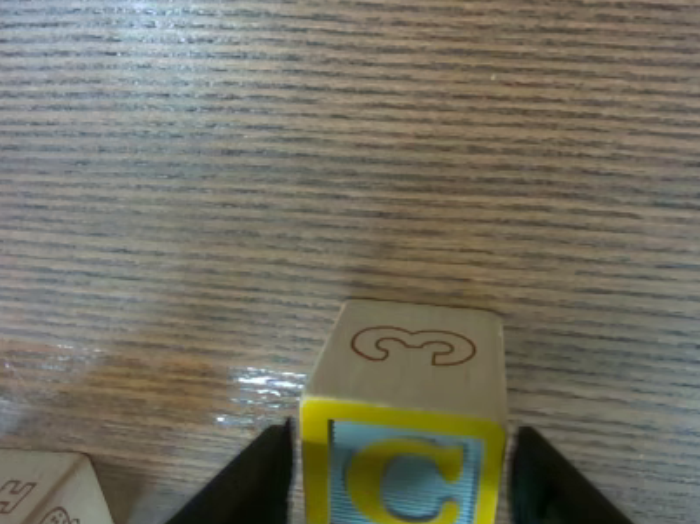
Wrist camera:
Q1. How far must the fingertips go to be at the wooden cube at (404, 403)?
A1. 1.9 centimeters

